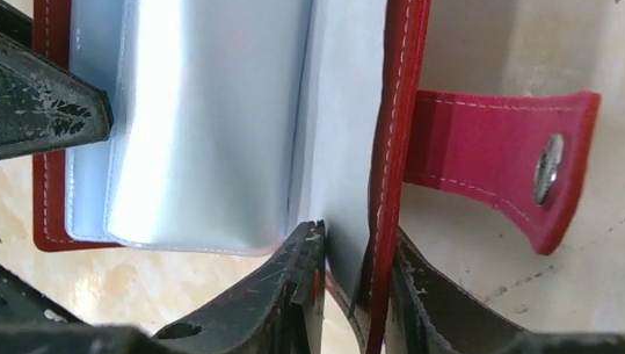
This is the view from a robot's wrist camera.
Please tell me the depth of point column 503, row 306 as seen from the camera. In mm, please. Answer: 143 millimetres
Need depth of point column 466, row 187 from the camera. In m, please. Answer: 0.107 metres
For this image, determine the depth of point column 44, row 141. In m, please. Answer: 0.133 metres
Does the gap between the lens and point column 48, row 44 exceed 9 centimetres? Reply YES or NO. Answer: YES
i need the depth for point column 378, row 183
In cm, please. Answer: 10.9 centimetres
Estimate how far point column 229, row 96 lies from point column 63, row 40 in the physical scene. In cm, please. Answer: 4.9 centimetres
